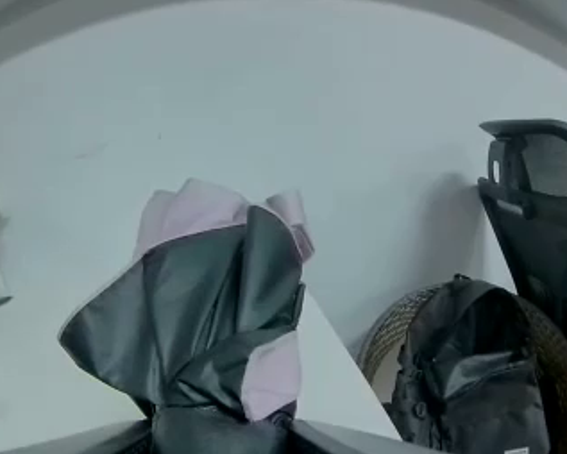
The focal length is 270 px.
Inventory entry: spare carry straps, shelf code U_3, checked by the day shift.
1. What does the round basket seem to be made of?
It seems to be made of woven natural fibre, such as wicker or rope.
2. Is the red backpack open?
The backpack isn't red; it is black.
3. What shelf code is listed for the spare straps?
The spare carry straps are listed under shelf code U_3.
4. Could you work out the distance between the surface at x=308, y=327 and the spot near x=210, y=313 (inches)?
10.2 inches.
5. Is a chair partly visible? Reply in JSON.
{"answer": "yes"}
